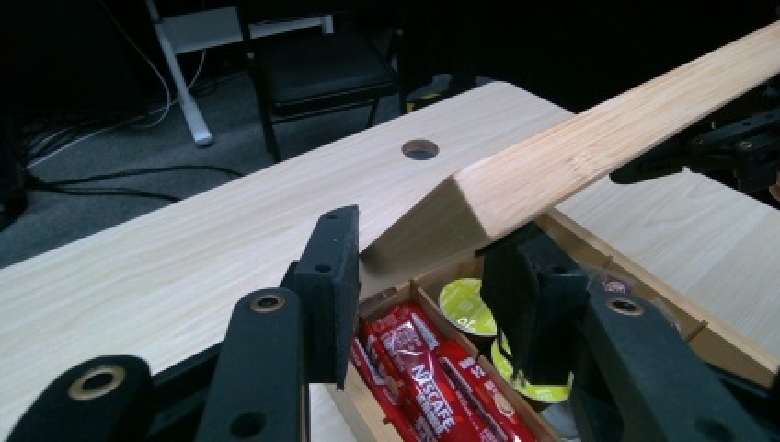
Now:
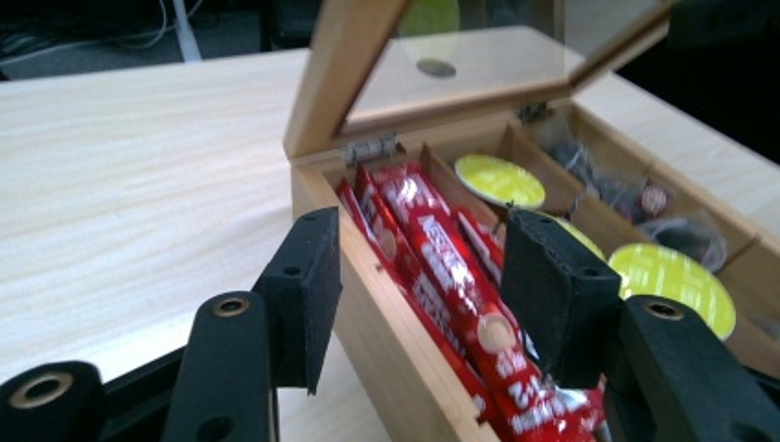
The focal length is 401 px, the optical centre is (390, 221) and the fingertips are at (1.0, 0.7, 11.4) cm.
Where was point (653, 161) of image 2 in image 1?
[612, 255]
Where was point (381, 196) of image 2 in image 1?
[381, 344]
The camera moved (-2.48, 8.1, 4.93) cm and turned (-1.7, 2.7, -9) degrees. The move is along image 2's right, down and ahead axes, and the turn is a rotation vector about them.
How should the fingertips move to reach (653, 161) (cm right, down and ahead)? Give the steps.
Match in image 1: (612, 255)
Lens distortion: small
With the camera's turn undone = (612, 255) rotated by (1.7, -2.7, 9) degrees = (580, 274)
Disparity in y = 274 - 161 = 113 px
Pixels from centre = 274 - 221 = 53 px
Depth = (focal length * move down - pixels from centre * move ahead) / disparity = (401 * 8.1 - 53 * 4.93) / 113 = (3248.1 - 261.29) / 113 = 2986.81 / 113 = 26.4 cm
Right of the camera ≈ 17.5 cm
Down from the camera ≈ -4.0 cm
From the fingertips = (right, down, depth) - fingertips = (17.5, -4.0, 26.4) - (1.0, 0.7, 11.4) = (16.5, -4.7, 15.0) cm
Between the fingers? no
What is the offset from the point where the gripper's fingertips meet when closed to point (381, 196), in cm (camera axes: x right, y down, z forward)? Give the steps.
Match in image 1: (381, 344)
Lens distortion: small
With the camera's turn undone = (381, 344) rotated by (1.7, -2.7, 9) degrees = (344, 327)
Disparity in y = 327 - 196 = 131 px
Pixels from centre = 327 - 221 = 106 px
Depth = (focal length * move down - pixels from centre * move ahead) / disparity = (401 * 8.1 - 106 * 4.93) / 131 = (3248.1 - 522.58) / 131 = 2725.52 / 131 = 20.8 cm
Right of the camera = (x - centre x) * depth / focal length = (381 - 390) * 20.8 / 401 = -0.5 cm
Down from the camera = (y - centre y) * depth / focal length = (196 - 221) * 20.8 / 401 = -1.3 cm
From the fingertips = (right, down, depth) - fingertips = (-0.5, -1.3, 20.8) - (1.0, 0.7, 11.4) = (-1.5, -2.0, 9.4) cm
Between the fingers? no
